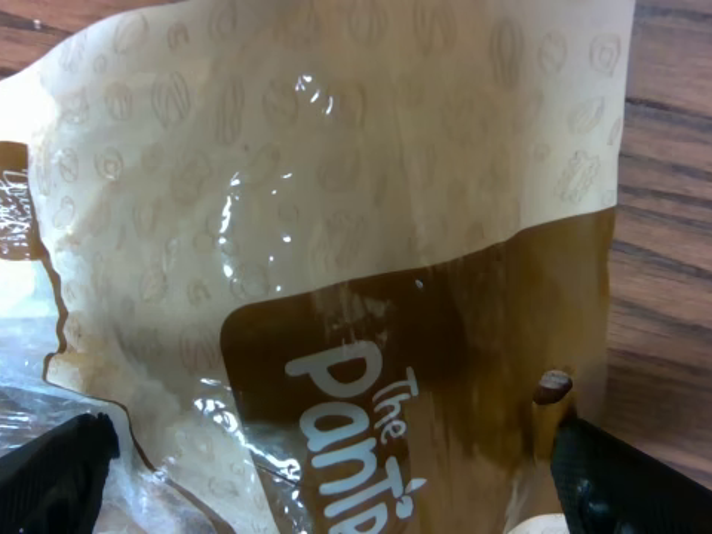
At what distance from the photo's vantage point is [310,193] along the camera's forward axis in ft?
0.242

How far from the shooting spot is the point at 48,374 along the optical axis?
93mm

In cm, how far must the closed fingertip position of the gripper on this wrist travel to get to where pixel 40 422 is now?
6.3

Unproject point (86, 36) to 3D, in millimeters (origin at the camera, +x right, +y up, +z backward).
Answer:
(-44, 38, -76)

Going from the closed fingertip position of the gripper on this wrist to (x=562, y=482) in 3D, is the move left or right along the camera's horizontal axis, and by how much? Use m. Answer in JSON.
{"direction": "right", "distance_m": 0.043}

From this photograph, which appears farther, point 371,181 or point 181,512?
point 181,512

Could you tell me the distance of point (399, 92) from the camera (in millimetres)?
71

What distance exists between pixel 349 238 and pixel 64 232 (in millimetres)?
50

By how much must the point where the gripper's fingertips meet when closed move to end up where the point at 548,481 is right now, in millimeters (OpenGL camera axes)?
(42, -8, -1)

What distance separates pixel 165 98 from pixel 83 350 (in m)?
0.050

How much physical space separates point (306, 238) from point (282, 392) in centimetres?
2.7

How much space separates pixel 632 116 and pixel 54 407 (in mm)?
118

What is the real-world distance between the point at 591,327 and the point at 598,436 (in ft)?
0.061

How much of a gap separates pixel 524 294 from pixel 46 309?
0.288 ft

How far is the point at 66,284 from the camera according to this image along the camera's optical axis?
0.276ft

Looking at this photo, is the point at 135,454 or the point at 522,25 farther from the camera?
the point at 135,454

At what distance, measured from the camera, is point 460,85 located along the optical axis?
72 millimetres

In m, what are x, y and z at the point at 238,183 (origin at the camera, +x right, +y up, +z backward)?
(-0.018, 0.013, -0.074)

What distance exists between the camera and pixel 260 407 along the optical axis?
0.272 ft

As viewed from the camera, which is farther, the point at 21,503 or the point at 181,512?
the point at 181,512

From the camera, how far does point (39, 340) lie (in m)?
0.092

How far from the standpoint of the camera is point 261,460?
0.280ft

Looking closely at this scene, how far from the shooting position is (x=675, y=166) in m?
0.076

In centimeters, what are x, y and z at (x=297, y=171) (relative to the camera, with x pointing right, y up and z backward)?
(-0.9, 1.5, -7.3)
